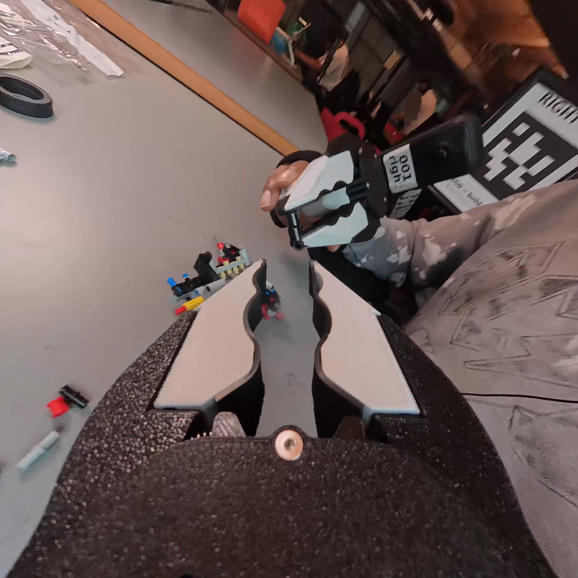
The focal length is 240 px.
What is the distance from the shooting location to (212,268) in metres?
0.20

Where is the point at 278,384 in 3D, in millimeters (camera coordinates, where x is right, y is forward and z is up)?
(-10, 220, -87)

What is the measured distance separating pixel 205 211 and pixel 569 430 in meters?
0.39

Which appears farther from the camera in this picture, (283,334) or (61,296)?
(283,334)

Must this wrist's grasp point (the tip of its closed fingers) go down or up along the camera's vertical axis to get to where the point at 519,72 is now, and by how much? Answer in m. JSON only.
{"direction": "up", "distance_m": 3.490}

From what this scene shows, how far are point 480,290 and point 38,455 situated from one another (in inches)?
15.06

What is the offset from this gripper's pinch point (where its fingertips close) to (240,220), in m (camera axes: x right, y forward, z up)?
(-0.067, 0.183, 0.080)

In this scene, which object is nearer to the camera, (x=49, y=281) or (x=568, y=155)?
(x=49, y=281)

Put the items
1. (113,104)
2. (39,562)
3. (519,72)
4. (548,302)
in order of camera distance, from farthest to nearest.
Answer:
(519,72) > (113,104) > (548,302) > (39,562)

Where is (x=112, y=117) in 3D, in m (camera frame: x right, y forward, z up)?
(-0.224, 0.308, 0.217)

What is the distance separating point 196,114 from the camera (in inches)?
17.83

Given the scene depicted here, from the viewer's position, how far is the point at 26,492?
0.11m

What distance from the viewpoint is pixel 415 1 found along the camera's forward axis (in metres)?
3.87

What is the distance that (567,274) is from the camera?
221 mm

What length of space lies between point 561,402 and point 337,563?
24.9 centimetres

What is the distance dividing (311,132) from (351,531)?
0.91 meters

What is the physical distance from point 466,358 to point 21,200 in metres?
0.42

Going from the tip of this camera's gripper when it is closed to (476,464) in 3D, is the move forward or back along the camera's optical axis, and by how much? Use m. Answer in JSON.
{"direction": "back", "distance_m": 0.100}

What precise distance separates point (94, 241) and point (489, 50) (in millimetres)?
6656

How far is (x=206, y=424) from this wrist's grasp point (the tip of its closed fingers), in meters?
0.10

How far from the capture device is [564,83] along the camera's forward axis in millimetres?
514

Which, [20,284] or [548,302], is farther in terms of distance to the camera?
[548,302]

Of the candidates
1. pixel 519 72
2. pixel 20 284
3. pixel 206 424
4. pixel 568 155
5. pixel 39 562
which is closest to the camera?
pixel 39 562

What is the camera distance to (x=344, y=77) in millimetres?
2944

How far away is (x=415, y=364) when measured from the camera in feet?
0.24

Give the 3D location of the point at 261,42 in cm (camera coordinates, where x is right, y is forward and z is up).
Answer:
(-22.5, 200.5, 203.7)

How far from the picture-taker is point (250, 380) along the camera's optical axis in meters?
0.07
